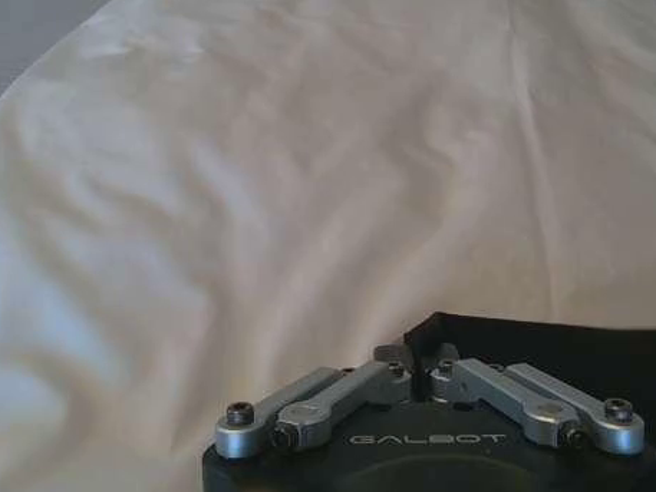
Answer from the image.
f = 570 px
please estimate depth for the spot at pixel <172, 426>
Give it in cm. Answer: It's about 23.8 cm away.
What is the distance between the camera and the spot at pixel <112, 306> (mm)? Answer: I'd say 277 mm.
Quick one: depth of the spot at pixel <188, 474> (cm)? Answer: About 21.7 cm.
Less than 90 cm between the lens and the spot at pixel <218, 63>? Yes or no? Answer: Yes
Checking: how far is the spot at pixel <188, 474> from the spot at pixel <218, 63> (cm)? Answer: I get 32.6 cm.
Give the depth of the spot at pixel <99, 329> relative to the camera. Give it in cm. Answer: It's about 26.9 cm away.
